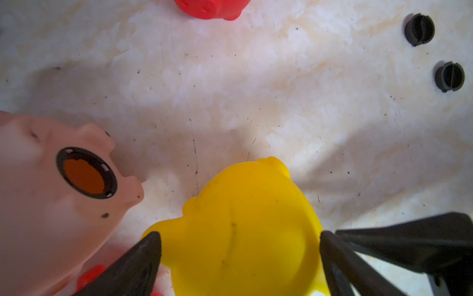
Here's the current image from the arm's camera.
Is the red piggy bank seen at 206,9 less than 7cm away from the gripper tips or not?
[A] Yes [B] No
[B] No
I'm the arm. In my wrist camera, how far is the pale pink piggy bank seen at 68,196 above or below where I'm pointing?
[A] up: 2cm [B] down: 2cm
[A] up: 2cm
How far must I push the gripper forward so the fingertips line up with the pale pink piggy bank seen at 68,196? Roughly is fine.
1cm
State whether the pale pink piggy bank seen at 68,196 appears left or right of the gripper.
[A] right [B] left
[B] left
